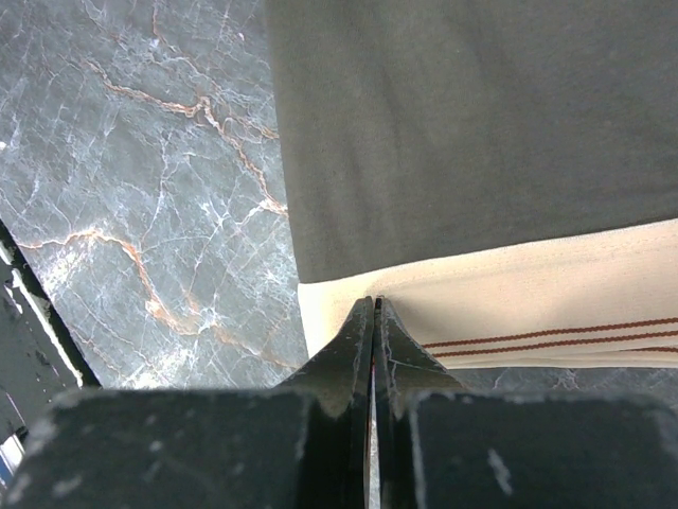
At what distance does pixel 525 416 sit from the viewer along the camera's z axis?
0.105 feet

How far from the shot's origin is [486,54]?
14.1cm

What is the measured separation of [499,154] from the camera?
0.460ft

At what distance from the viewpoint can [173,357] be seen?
7.47 inches

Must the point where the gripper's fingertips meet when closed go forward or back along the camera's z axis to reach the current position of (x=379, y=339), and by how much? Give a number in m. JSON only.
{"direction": "back", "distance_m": 0.044}

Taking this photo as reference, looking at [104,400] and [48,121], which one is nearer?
[104,400]

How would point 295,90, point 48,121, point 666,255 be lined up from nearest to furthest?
point 666,255
point 295,90
point 48,121

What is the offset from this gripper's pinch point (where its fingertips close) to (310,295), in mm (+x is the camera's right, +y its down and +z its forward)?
(-21, -3, 17)

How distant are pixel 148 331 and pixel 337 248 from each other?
0.090 meters

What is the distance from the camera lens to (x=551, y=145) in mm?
134

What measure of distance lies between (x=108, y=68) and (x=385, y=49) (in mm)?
119

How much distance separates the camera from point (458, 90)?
14.5cm

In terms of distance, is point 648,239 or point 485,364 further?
point 485,364

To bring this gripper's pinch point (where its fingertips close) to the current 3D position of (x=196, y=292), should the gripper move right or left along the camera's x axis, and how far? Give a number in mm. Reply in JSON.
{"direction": "left", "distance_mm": 67}

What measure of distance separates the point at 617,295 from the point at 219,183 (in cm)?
14.3

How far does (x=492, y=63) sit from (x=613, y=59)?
35mm

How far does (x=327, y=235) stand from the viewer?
6.40 inches

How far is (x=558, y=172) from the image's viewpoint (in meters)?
0.133

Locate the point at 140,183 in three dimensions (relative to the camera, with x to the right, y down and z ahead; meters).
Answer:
(-0.080, -0.029, 0.193)

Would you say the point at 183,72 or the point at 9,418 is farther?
the point at 9,418

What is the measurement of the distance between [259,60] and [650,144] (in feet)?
0.445

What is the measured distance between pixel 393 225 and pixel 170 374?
0.111 metres

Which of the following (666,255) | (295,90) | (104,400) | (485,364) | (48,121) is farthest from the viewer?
(48,121)

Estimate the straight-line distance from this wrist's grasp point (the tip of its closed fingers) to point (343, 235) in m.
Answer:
0.028

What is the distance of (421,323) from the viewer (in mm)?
150

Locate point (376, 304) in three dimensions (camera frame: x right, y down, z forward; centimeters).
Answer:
(1.2, 1.5, 13.7)

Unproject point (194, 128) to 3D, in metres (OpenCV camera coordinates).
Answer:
(-0.056, -0.049, 0.184)
